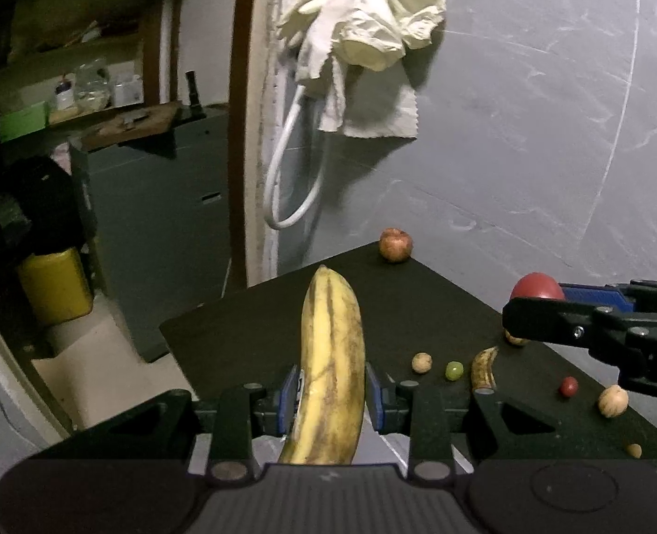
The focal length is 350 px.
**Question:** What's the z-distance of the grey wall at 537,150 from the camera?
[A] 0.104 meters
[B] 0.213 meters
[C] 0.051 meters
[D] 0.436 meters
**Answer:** D

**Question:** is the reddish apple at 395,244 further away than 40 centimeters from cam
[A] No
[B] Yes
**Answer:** B

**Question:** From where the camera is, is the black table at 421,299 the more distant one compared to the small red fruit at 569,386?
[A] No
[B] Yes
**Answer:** B

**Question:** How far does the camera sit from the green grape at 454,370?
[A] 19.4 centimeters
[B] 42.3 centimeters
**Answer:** B

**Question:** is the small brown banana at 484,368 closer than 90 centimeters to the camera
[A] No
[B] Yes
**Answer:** B

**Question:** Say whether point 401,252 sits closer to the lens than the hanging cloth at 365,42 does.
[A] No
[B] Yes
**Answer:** A

